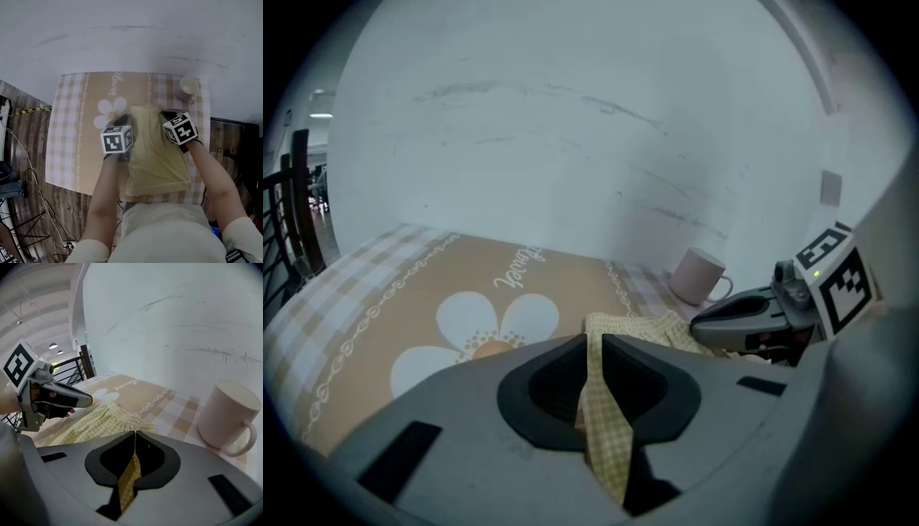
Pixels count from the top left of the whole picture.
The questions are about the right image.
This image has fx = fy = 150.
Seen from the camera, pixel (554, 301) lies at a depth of 0.188 m.
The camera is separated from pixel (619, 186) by 0.266 m.
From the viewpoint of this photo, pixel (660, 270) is 0.363 m away.
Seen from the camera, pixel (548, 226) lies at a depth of 0.281 m.
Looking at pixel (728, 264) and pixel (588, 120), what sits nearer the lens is pixel (588, 120).
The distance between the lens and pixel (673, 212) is 0.305 m.
